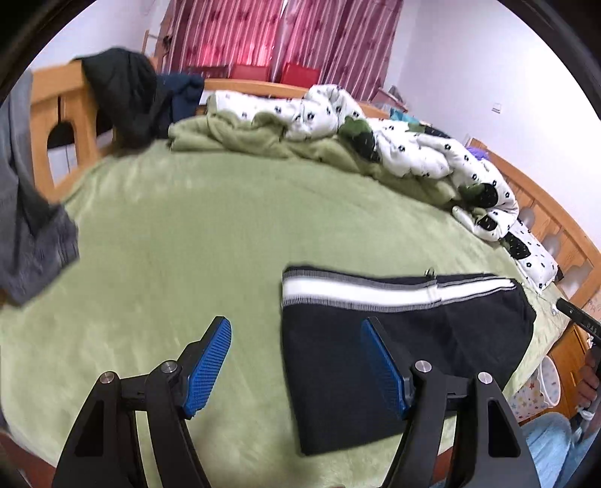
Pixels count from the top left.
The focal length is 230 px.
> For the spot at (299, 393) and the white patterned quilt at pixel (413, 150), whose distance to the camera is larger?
white patterned quilt at pixel (413, 150)
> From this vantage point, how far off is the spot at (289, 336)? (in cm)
27
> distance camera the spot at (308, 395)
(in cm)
22
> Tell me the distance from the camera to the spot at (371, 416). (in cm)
21
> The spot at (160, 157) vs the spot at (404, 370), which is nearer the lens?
spot at (404, 370)
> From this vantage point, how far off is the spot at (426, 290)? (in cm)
37
